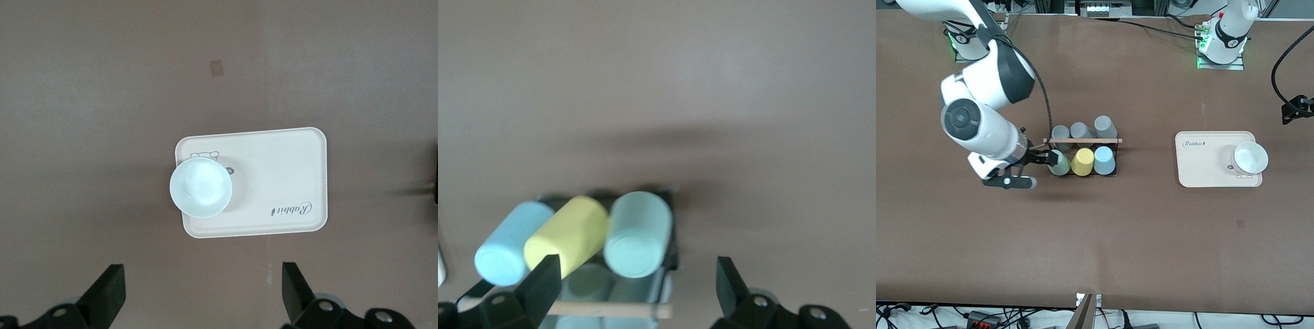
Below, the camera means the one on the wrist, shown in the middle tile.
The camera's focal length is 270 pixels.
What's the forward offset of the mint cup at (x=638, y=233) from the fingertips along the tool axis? Approximately 11cm
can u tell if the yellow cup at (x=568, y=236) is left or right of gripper Left
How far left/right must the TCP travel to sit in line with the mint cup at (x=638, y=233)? 1cm to the left
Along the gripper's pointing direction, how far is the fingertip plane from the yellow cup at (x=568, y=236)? Approximately 13cm
